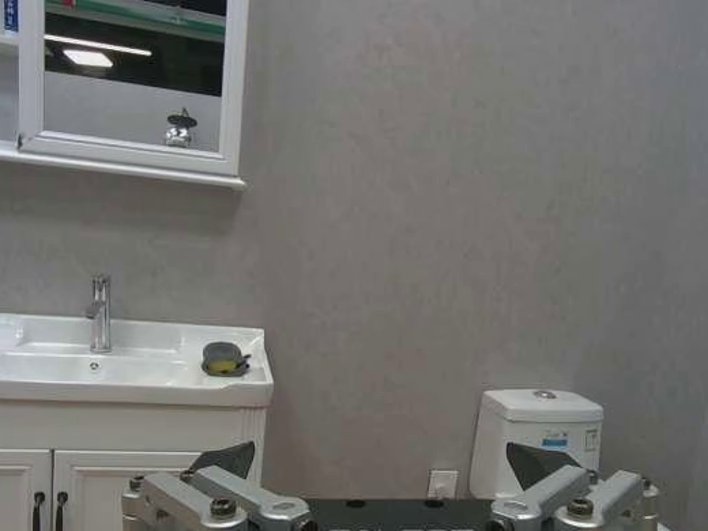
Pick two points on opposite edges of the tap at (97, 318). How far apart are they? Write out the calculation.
Actual size ~ 18.9 cm
Opposite edges: (96, 275), (98, 351)
Apparent size = sqrt((98 - 96)**2 + (351 - 275)**2) = 76 px
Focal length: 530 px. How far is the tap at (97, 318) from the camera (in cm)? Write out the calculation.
Depth = focal length * actual size / apparent size = 530 * 18.9 / 76 = 131.8 cm
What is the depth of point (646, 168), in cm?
165.1
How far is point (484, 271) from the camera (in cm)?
159.1
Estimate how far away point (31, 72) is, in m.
1.157
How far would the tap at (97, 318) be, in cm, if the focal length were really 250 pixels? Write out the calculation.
Depth = focal length * actual size / apparent size = 250 * 18.9 / 76 = 62.2 cm
